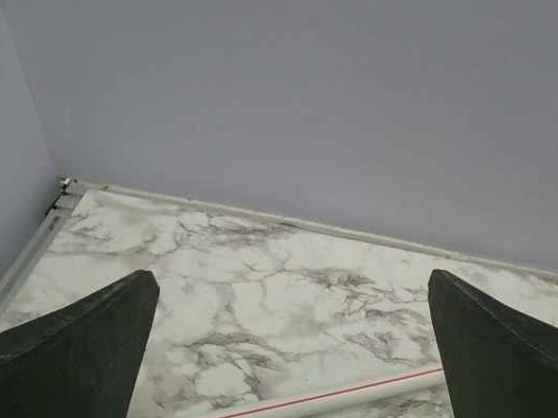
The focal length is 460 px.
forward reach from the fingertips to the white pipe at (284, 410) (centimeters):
7.5
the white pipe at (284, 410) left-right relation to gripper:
left
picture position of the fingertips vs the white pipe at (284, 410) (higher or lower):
higher
